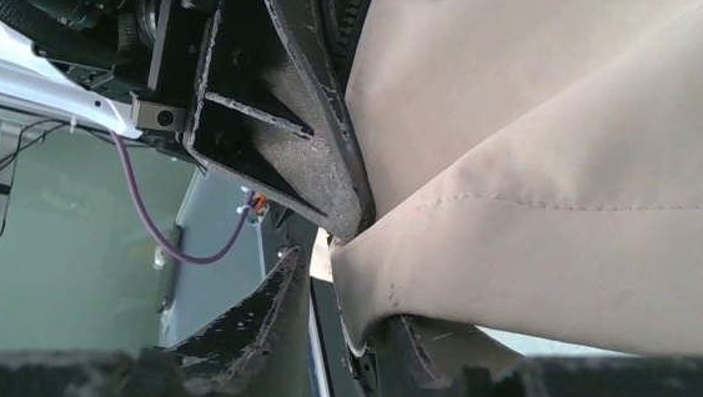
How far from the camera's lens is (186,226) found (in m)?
0.95

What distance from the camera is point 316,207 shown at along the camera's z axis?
160 mm

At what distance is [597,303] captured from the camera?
0.352 feet

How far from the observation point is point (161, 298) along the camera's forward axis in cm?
96.3

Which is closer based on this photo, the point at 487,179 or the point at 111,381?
the point at 111,381

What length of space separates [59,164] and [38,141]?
0.05 m

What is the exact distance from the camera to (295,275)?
0.12m

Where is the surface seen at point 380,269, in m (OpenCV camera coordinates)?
(0.006, 0.015, 0.115)

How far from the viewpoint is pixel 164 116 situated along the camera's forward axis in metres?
0.19

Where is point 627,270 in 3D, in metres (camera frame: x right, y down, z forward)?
(0.056, 0.014, 0.109)

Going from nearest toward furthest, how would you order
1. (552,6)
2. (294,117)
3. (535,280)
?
1. (535,280)
2. (552,6)
3. (294,117)

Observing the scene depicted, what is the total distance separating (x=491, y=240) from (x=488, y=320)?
0.02 m

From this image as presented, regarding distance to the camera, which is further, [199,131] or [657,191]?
[199,131]

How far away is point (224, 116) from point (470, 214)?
107mm

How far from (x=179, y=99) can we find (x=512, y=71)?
0.12 metres

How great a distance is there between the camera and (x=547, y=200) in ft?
0.37

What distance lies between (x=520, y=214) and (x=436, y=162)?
1.47 inches

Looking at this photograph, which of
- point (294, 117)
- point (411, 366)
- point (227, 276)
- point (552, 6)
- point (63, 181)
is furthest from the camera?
point (63, 181)

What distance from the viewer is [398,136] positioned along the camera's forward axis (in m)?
0.15

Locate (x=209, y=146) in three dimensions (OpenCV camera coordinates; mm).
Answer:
(-50, -18, 186)

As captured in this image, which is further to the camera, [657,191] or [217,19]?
[217,19]

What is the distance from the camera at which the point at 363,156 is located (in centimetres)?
15.1

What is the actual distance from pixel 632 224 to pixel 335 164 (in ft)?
0.25
